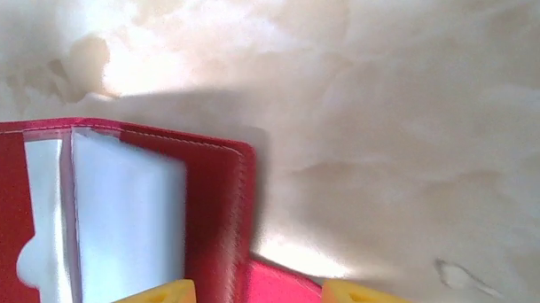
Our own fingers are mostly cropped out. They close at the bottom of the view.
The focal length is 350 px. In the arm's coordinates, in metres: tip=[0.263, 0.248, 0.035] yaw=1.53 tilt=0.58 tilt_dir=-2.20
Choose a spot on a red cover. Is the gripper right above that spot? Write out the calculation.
Red cover: at (219, 165)
Spot straight below the gripper: (297, 259)
Error right in the picture: about -0.028 m
Error up in the picture: about 0.031 m
Picture right, in the arm's axes = (cos(yaw), sin(yaw)) = (cos(1.53), sin(1.53)) = (0.041, 0.999)
Picture up, in the arm's axes = (-sin(yaw), cos(yaw)) = (-0.999, 0.041)
Move = error right * picture right + error up * picture up = -0.028 * (0.041, 0.999) + 0.031 * (-0.999, 0.041) = (-0.032, -0.027) m
Target = tip + move = (0.263, 0.248) + (-0.032, -0.027) = (0.231, 0.221) m
Distance to move = sqrt((-0.032)^2 + (-0.027)^2) = 0.042 m
Lined up (within 0.02 m)? 0.042 >= 0.02, so no
